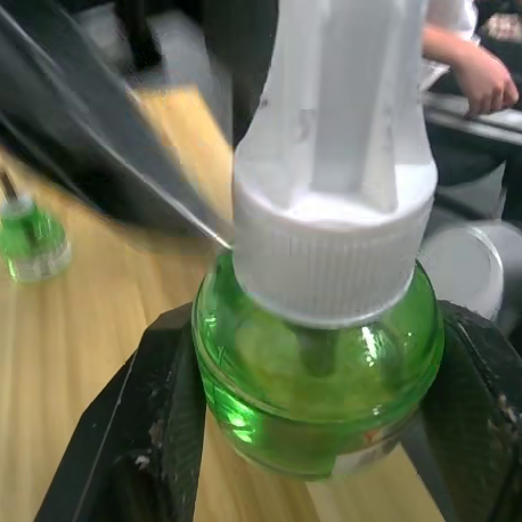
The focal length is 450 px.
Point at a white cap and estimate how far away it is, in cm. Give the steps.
Pixel: (335, 173)
Endpoints: (235, 164), (433, 164)
Apparent size = 433 - 235 = 198 px
Actual size ≈ 2.5 cm
Distance from the camera = focal length · actual size / apparent size = 450 · 2.5 / 198 = 5.7 cm
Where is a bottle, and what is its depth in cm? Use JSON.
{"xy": [318, 325], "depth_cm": 5.9}
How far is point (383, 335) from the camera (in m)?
0.065
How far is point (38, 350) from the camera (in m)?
0.240
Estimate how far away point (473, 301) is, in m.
0.301
